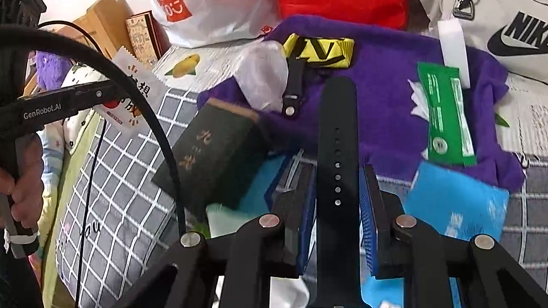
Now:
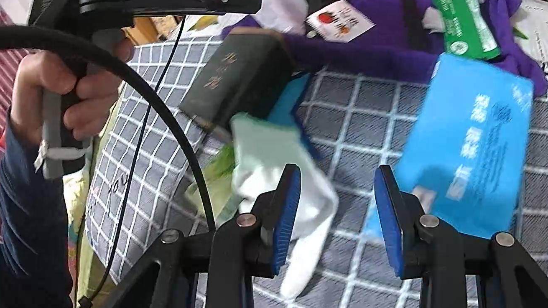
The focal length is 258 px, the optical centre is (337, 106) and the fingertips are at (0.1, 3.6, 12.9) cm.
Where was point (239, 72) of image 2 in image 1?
[213, 155]
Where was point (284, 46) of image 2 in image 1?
[261, 127]
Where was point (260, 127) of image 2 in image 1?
[234, 219]
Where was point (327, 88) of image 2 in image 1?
[303, 175]
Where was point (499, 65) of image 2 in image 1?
[477, 173]
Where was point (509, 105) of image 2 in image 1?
[482, 222]
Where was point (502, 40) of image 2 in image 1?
[483, 138]
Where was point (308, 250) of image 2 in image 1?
out of view
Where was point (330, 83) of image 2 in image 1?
[305, 170]
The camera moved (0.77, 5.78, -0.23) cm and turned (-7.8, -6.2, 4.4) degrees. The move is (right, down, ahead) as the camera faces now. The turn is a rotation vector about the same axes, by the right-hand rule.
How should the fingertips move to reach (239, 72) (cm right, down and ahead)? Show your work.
Match in image 1: (213, 155)
Lens distortion: too large to triangulate
Depth ~ 23.7 cm
Right of the camera ~ -9.6 cm
Down from the camera ~ -3.3 cm
Offset = (right, down, depth) - fingertips = (-9.6, -3.3, 23.7) - (0.1, 3.6, 12.9) = (-9.7, -6.9, 10.8) cm
Would closing now pinch that exact spot? no
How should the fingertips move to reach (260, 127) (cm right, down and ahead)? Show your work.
Match in image 1: (234, 219)
Lens distortion: too large to triangulate
Depth ~ 21.9 cm
Right of the camera ~ -6.8 cm
Down from the camera ~ 1.8 cm
Offset = (right, down, depth) - fingertips = (-6.8, 1.8, 21.9) - (0.1, 3.6, 12.9) = (-6.9, -1.8, 9.0) cm
Would closing now pinch that exact spot? no
